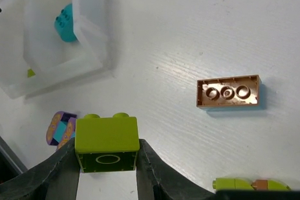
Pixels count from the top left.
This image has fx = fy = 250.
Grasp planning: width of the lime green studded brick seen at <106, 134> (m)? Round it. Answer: Edge to edge, the lime green studded brick seen at <106, 134> spans 0.03 meters.
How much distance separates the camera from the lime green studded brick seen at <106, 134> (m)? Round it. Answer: In this image, the depth of the lime green studded brick seen at <106, 134> is roughly 0.13 meters.
